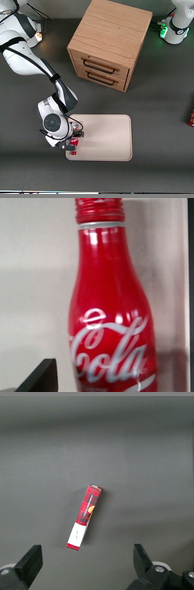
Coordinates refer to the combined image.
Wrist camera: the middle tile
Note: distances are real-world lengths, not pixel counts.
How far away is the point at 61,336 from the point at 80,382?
0.061 m

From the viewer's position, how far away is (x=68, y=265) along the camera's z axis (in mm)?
190

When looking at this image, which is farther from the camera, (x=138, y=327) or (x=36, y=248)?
(x=36, y=248)

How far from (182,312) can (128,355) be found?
0.198 ft

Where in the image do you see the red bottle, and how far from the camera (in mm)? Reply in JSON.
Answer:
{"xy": [112, 336], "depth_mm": 132}

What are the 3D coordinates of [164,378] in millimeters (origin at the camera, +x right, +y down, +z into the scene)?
(51, 64, 188)

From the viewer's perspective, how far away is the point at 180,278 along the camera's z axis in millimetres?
171

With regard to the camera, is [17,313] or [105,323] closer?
[105,323]

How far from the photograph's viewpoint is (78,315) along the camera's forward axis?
13.9 centimetres

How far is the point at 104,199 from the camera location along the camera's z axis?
13.1 centimetres

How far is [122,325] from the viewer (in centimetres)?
13.2

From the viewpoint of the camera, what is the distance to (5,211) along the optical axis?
19.2 centimetres

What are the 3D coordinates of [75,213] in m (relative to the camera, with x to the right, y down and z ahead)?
(-0.015, -0.059, 0.181)

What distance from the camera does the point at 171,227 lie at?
168 millimetres

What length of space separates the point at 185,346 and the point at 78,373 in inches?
3.09

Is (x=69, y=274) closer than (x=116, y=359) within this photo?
No

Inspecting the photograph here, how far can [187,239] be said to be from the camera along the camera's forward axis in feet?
0.556
